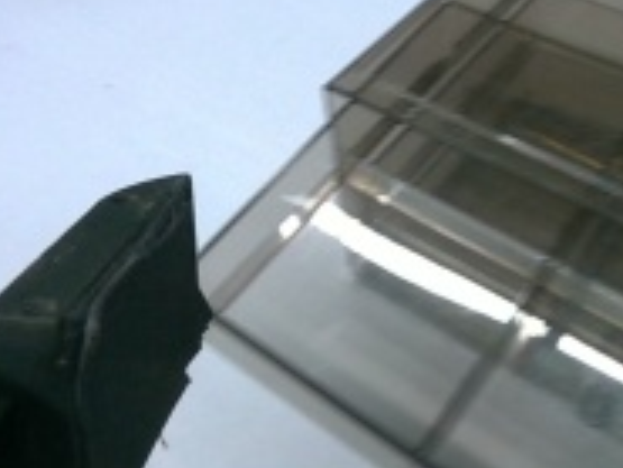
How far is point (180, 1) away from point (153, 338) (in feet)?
1.26

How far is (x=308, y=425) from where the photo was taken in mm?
264

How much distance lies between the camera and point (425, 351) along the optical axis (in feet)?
0.90

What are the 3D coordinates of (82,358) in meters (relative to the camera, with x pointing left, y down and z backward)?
(0.020, 0.011, -0.067)

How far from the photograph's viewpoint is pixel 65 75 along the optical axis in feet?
1.31

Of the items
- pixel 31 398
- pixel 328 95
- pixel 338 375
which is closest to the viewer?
pixel 31 398

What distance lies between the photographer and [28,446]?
7.0 centimetres

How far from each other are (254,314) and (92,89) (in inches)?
6.70

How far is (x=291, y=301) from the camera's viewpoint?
11.64 inches

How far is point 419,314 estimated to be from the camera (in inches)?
11.17

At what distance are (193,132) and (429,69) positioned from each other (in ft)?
0.50

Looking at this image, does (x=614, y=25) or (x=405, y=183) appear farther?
(x=614, y=25)

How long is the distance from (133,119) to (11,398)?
1.045 feet

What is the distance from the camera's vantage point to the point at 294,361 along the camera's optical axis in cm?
27.9

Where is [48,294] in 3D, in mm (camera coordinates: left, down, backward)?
(23, 5, -69)

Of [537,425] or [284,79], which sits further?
[284,79]

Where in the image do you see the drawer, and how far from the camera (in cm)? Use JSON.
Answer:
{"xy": [392, 328], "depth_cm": 28.2}

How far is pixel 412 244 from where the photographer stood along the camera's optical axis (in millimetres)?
246
